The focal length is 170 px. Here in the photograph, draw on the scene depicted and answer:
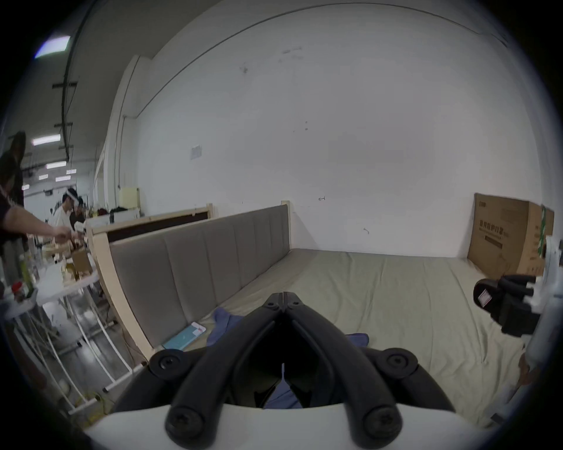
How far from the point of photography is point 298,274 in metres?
0.875

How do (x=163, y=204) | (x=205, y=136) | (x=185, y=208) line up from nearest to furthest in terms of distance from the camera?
(x=205, y=136) < (x=185, y=208) < (x=163, y=204)

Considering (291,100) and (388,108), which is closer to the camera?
(388,108)

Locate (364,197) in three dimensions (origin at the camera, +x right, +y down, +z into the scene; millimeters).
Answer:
(572, -199, 1061)

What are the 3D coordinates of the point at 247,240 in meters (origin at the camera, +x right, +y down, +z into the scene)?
(-0.166, 0.072, 0.798)

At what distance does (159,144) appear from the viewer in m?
2.017

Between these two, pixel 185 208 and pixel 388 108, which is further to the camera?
pixel 185 208

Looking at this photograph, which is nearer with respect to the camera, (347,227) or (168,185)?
(347,227)

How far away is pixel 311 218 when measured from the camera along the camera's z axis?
1.252 metres

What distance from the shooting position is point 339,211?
3.777 feet

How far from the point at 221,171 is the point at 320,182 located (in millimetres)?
981

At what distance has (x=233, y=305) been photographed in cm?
61.7

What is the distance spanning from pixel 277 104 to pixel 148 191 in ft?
8.814

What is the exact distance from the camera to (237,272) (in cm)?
73.2

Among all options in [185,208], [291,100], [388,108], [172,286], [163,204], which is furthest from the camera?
[163,204]

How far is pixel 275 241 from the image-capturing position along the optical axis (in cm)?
106.4

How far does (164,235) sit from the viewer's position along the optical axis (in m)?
0.417

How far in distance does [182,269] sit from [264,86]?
1.602m

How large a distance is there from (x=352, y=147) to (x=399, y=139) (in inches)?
14.20

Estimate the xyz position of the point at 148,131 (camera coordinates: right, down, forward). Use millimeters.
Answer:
(-2596, -1839, 2204)

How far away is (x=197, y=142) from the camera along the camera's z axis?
5.304ft

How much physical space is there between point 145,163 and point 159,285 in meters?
3.212

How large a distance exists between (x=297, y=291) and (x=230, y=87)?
6.504 feet
